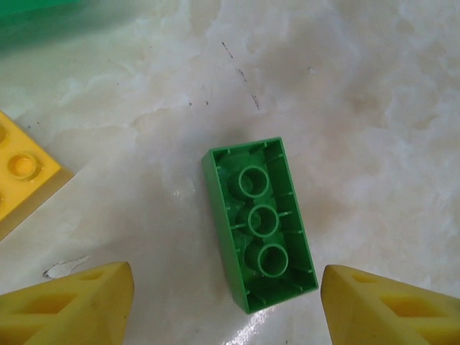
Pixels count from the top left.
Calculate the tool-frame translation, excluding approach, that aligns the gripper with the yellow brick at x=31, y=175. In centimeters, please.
Left: 6.5 centimeters, up: 3.1 centimeters
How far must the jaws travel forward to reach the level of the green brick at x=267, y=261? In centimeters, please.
2.2 centimeters
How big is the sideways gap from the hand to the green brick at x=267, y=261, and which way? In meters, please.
Right: 0.017 meters
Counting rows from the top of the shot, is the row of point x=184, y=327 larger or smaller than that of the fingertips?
Larger
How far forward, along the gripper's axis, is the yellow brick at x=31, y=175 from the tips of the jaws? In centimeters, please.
1.3 centimeters
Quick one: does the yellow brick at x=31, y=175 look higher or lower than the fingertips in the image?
Higher
